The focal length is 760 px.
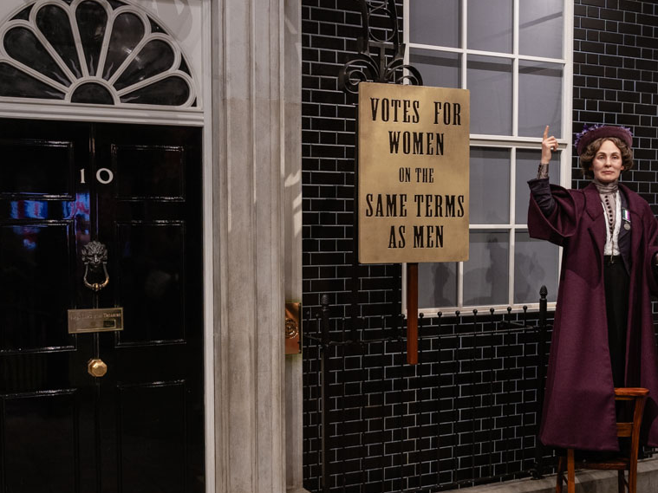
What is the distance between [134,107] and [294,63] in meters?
0.98

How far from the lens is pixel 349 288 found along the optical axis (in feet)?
15.7

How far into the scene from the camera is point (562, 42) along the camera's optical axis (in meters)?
5.58

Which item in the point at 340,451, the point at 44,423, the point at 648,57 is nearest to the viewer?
the point at 44,423

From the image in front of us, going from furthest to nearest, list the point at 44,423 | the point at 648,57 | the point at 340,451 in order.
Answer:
the point at 648,57 → the point at 340,451 → the point at 44,423

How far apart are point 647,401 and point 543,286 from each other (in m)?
0.97

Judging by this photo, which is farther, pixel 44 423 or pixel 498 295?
pixel 498 295

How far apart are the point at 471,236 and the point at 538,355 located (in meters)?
0.91

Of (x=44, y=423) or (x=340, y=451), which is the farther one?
(x=340, y=451)

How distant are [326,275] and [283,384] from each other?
735 mm

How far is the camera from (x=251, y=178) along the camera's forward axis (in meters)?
4.26

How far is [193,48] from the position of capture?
14.2 feet

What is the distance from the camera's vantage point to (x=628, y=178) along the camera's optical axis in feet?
19.2

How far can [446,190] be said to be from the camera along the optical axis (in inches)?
169

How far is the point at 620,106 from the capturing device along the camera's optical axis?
5.80 meters

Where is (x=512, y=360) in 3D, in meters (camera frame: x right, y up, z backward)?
(1.28, -0.79, -5.36)

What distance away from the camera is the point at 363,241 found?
4.04 metres

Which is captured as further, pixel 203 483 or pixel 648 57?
pixel 648 57

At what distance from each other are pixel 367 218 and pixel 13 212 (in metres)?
1.83

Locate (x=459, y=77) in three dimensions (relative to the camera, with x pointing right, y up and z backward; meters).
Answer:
(0.88, 1.14, -5.19)

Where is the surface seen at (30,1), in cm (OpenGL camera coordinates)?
(-154, 127, -391)

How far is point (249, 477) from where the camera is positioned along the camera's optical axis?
429 centimetres

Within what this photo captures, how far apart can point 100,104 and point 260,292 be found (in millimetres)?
1337
